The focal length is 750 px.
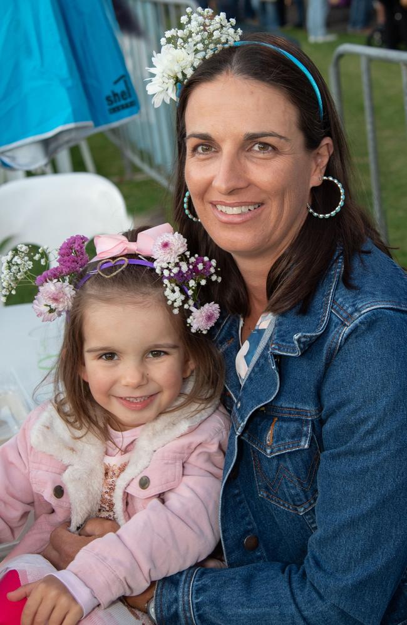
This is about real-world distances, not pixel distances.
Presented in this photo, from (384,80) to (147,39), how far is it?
5244 millimetres

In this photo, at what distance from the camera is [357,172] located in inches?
82.2

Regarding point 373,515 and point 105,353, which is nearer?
point 373,515

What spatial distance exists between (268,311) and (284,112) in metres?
0.49

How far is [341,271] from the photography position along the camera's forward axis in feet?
5.87

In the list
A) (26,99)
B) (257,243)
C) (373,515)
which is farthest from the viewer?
(26,99)

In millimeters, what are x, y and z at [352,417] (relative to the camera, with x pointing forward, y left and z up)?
(1594, -319, -225)

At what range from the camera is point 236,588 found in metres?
1.77

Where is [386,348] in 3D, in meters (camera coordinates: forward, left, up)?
(1.58, -0.39, -0.08)

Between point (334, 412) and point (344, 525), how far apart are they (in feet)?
0.80

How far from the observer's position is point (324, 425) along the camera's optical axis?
1.69 meters

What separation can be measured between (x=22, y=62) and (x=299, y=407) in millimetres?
2367

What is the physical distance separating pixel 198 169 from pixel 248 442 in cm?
71

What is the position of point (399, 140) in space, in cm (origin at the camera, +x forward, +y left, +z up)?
(819, -215, 188)

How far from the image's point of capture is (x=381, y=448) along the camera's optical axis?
156cm

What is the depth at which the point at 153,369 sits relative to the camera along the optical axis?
1991 mm

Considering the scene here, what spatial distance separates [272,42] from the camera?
1.88 meters

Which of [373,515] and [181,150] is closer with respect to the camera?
[373,515]

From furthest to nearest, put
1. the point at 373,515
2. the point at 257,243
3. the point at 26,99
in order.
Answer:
the point at 26,99 > the point at 257,243 > the point at 373,515

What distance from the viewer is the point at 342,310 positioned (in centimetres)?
169

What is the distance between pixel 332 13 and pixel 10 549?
15.7 metres

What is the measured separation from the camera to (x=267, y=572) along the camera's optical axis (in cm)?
179
